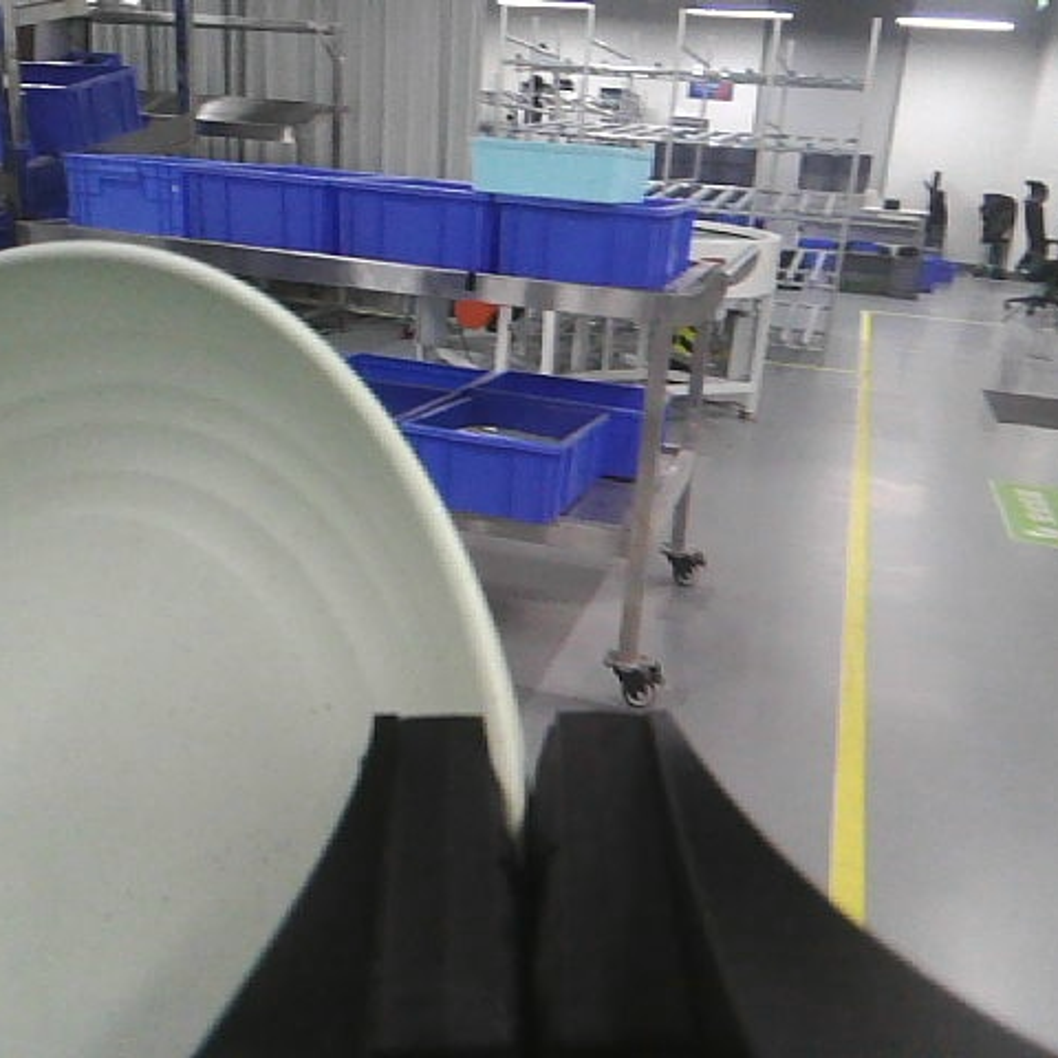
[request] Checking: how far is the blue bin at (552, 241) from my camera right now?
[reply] The camera is 1831 mm from the blue bin at (552, 241).
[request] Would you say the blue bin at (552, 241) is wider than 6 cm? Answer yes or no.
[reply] Yes.
